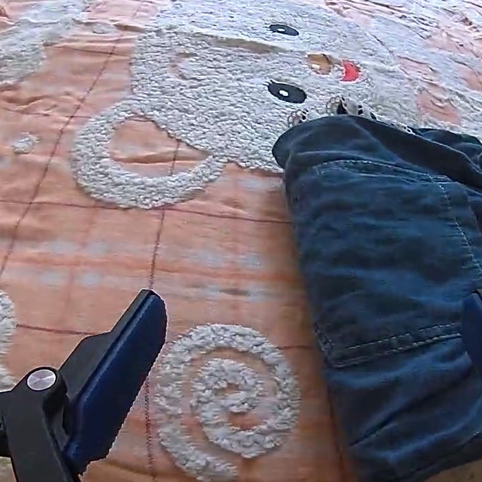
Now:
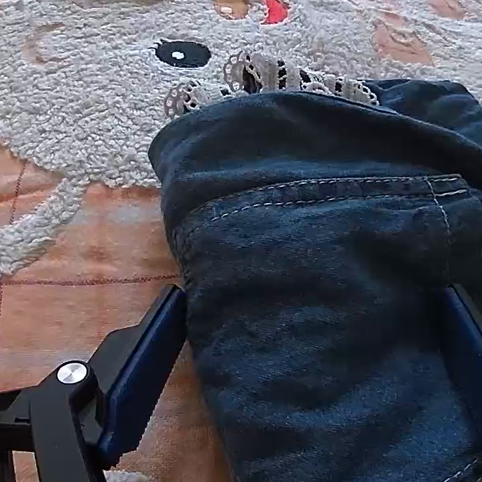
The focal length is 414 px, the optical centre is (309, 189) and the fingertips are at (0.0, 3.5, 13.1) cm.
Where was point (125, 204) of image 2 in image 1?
[252, 177]
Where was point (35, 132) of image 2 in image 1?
[186, 124]
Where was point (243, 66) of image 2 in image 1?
[339, 105]
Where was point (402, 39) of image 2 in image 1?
[439, 103]
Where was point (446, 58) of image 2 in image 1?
[470, 121]
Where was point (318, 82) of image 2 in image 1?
[382, 122]
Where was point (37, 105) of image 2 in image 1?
[185, 107]
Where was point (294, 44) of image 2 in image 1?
[363, 98]
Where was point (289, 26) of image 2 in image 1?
[359, 84]
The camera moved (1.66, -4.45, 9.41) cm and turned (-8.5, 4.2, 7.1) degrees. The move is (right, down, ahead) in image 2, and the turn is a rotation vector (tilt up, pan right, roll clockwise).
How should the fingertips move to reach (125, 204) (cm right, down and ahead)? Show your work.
Match in image 1: (252, 177)
Lens distortion: too large to triangulate
Depth ≈ 15.3 cm
Right of the camera ≈ -7.3 cm
Down from the camera ≈ 0.6 cm
Offset = (right, down, depth) − fingertips = (-7.3, 0.6, 15.3) − (0.0, 3.5, 13.1) = (-7.3, -2.9, 2.2) cm
If I closed now, would that point be between the fingertips? no
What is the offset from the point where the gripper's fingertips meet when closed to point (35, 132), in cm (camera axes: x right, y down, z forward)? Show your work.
Match in image 1: (186, 124)
Lens distortion: too large to triangulate
Depth ≈ 15.9 cm
Right of the camera ≈ -12.7 cm
Down from the camera ≈ -2.6 cm
Offset = (right, down, depth) − fingertips = (-12.7, -2.6, 15.9) − (0.0, 3.5, 13.1) = (-12.7, -6.1, 2.8) cm
If I closed now, would that point be between the fingertips? no
